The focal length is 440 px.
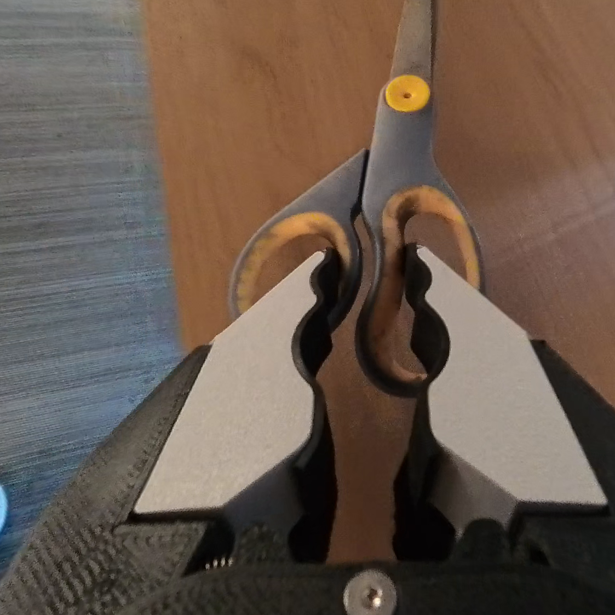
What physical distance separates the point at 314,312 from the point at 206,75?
17.1 centimetres

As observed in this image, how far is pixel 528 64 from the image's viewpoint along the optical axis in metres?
0.244

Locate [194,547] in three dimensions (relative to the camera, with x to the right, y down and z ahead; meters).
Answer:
(-0.014, 0.032, 0.063)

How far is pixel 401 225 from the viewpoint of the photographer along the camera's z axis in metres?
0.141

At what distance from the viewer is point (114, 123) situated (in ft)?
5.329

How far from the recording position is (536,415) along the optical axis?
0.237 feet

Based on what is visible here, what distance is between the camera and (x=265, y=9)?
9.44 inches

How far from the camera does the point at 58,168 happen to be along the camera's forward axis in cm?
155.1

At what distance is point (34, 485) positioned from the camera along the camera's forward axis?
1.243 m

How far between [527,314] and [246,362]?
0.149 metres

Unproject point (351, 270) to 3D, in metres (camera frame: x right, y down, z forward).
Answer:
(0.015, -0.012, 0.137)

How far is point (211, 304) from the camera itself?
182mm

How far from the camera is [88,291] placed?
1.421m

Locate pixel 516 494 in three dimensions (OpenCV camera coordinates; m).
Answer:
(0.031, 0.027, 0.061)
